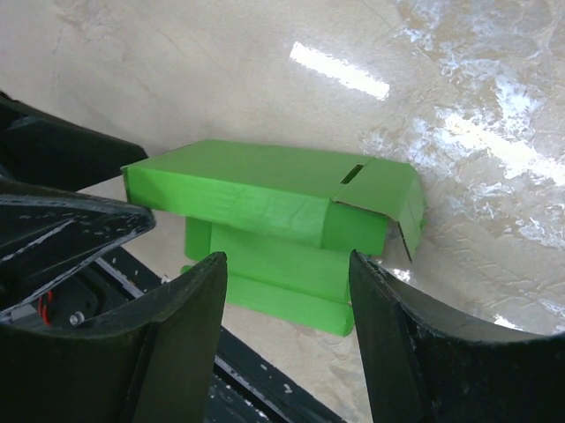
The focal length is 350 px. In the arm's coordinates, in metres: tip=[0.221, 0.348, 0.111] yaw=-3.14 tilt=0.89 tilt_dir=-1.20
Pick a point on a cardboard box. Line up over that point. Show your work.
Cardboard box: at (287, 211)
Where the gripper would land: (345, 235)
Offset right in the image ~ -0.005 m
Offset up in the image ~ 0.020 m
Image right, in the arm's axes = (cos(yaw), sin(yaw)) = (cos(-3.14), sin(-3.14)) = (-1.000, -0.002)
Image up, in the arm's axes = (-sin(yaw), cos(yaw)) = (0.002, -1.000)
Move = offset right * image right + offset up * image up = -0.005 * (-1.000, -0.002) + 0.020 * (0.002, -1.000) = (0.005, -0.020) m
Target = tip + move = (0.221, 0.348) + (0.005, -0.020) = (0.226, 0.328) m
Length of the move = sqrt(0.005**2 + (-0.020)**2) = 0.021 m
Lined up before the move (within 0.02 m)? 0.021 >= 0.02, so no
